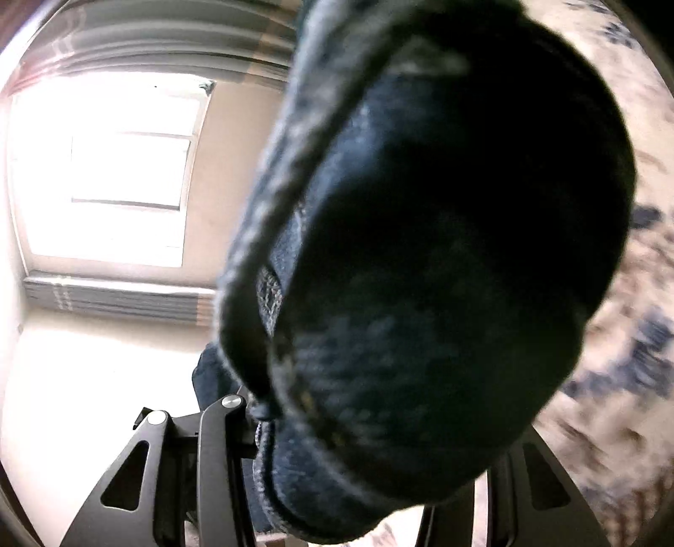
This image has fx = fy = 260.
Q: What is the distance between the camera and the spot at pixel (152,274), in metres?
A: 1.668 m
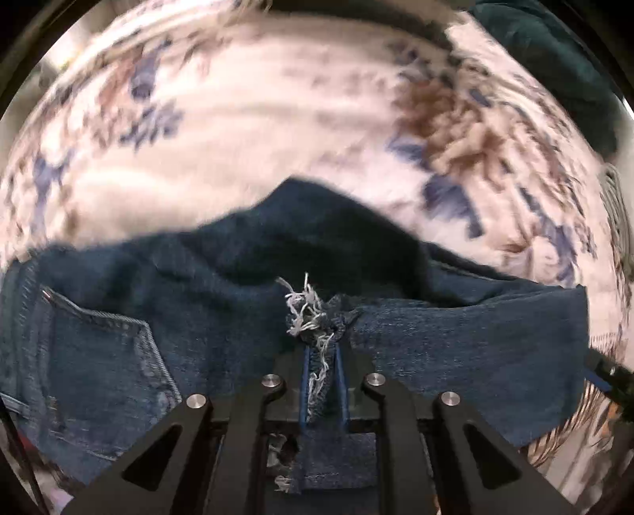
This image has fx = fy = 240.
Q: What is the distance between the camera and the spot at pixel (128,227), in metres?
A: 0.119 m
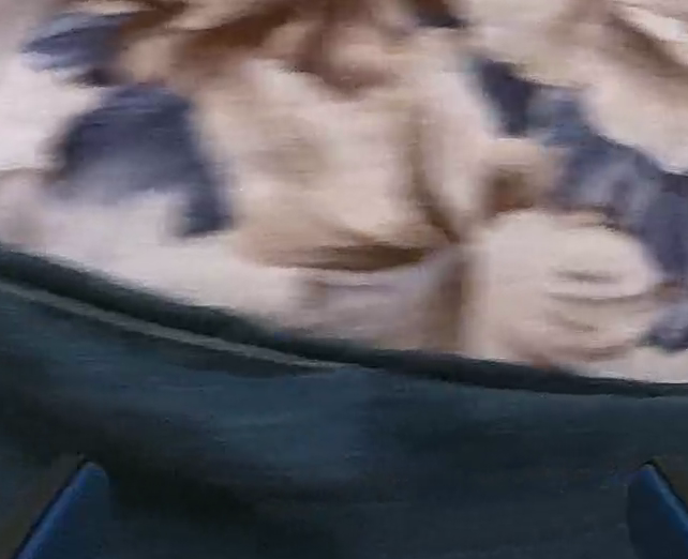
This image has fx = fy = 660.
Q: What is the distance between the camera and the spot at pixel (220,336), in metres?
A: 0.171 m
